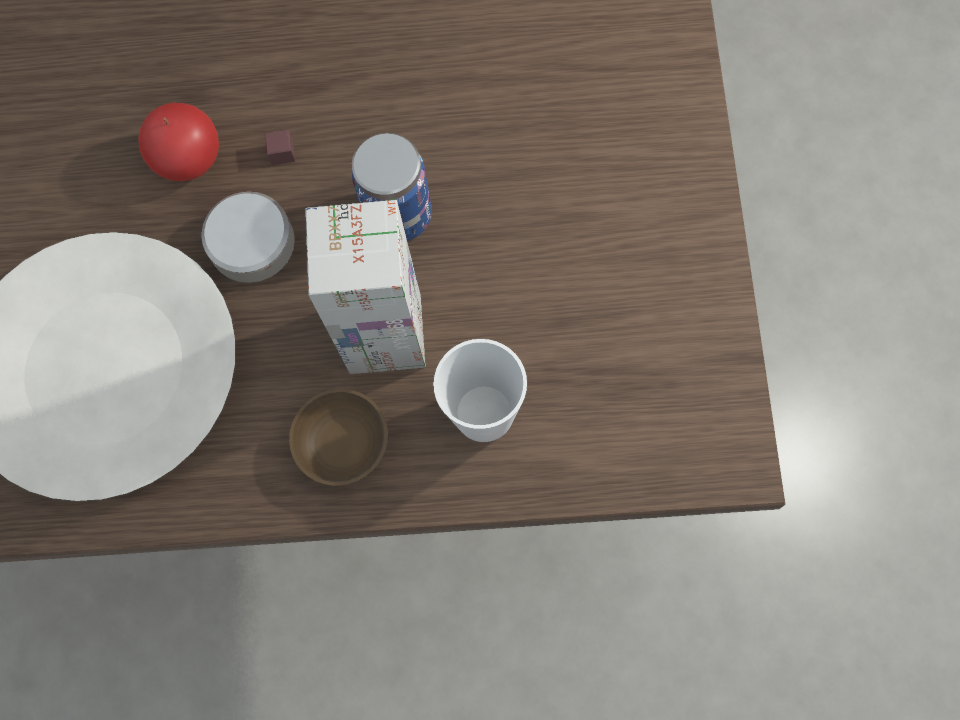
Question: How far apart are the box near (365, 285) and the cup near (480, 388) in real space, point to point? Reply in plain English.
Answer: Straight line: 225 millimeters.

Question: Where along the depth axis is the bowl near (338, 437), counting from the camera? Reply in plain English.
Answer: Its depth is about 1014 millimeters.

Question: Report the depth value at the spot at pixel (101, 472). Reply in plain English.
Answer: 1003 millimeters, roughly.

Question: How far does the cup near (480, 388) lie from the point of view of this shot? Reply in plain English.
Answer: Its depth is about 1024 millimeters.

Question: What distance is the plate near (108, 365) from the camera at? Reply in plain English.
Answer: Approximately 1044 millimeters.

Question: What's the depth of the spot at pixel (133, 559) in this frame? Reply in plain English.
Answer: Looks like 1885 millimeters.

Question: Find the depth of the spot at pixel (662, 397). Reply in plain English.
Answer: 1019 millimeters or so.

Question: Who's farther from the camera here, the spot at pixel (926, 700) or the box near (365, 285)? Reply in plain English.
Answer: The spot at pixel (926, 700), I'd say.

